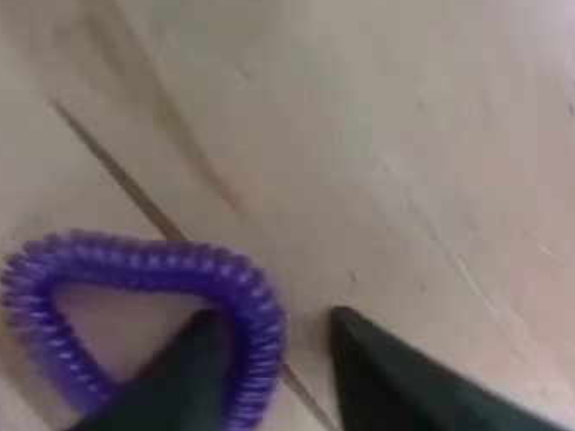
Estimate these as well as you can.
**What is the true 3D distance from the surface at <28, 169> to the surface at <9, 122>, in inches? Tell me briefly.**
The surface at <28, 169> and the surface at <9, 122> sit about 0.3 inches from each other.

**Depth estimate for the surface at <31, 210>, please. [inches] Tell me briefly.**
From the viewpoint of this photo, the surface at <31, 210> is 3.1 inches away.

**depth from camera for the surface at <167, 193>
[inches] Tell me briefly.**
Relative to the camera, the surface at <167, 193> sits at a depth of 3.2 inches.

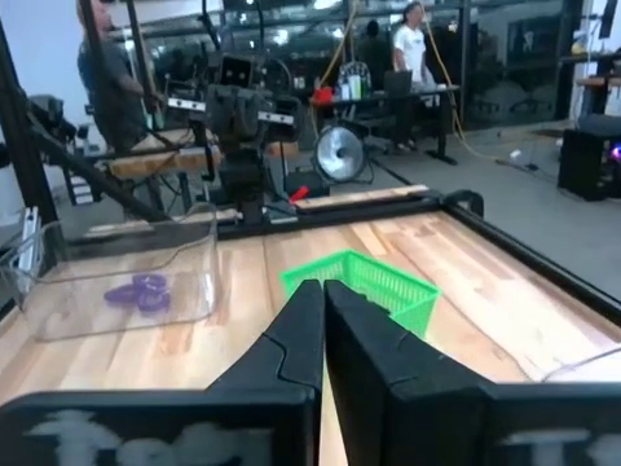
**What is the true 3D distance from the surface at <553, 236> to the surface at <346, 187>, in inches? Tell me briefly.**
The surface at <553, 236> and the surface at <346, 187> sit about 75.5 inches from each other.

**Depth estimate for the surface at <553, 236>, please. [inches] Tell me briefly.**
From the viewpoint of this photo, the surface at <553, 236> is 108.4 inches away.

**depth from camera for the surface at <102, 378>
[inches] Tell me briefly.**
Relative to the camera, the surface at <102, 378> sits at a depth of 16.9 inches.

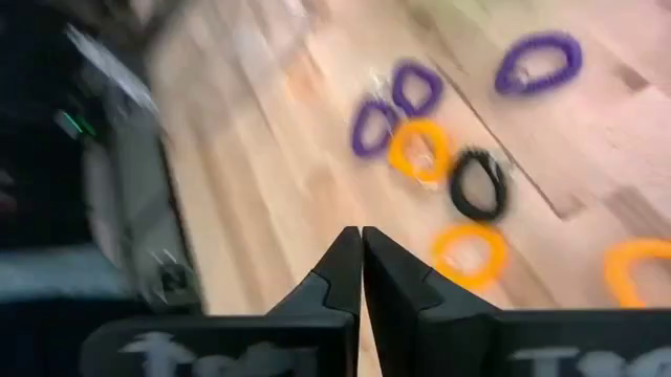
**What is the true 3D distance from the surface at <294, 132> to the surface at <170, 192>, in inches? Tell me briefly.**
The surface at <294, 132> and the surface at <170, 192> sit about 9.4 inches from each other.

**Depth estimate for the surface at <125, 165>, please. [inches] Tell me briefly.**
From the viewpoint of this photo, the surface at <125, 165> is 22.6 inches away.

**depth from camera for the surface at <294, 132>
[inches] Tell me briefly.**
Relative to the camera, the surface at <294, 132> sits at a depth of 14.7 inches.

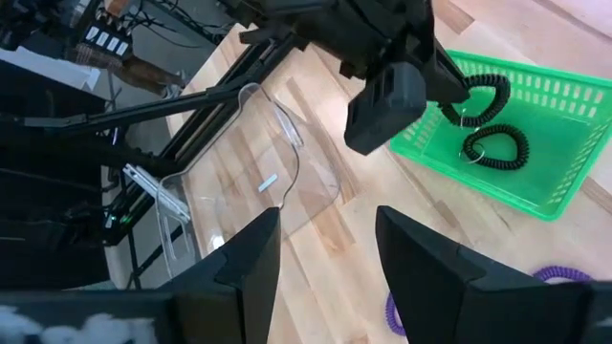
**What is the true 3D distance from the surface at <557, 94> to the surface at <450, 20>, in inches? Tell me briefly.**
The surface at <557, 94> and the surface at <450, 20> sit about 6.3 inches from each other.

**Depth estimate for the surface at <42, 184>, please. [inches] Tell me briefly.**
From the viewpoint of this photo, the surface at <42, 184> is 97.0 inches away.

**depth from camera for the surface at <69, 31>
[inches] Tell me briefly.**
Relative to the camera, the surface at <69, 31> sits at a depth of 54.4 inches.

